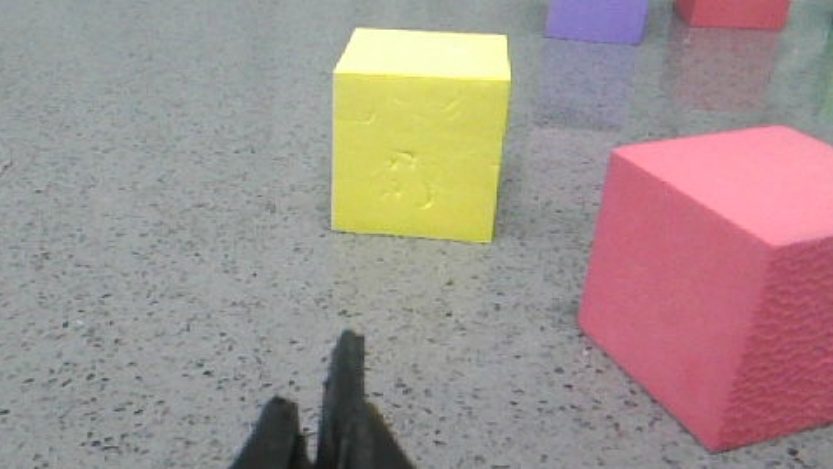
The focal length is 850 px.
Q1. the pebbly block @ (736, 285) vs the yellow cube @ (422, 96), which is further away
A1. The yellow cube

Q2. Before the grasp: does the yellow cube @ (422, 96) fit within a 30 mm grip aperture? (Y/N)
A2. N

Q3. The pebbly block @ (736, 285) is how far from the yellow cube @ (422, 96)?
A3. 12.7 cm

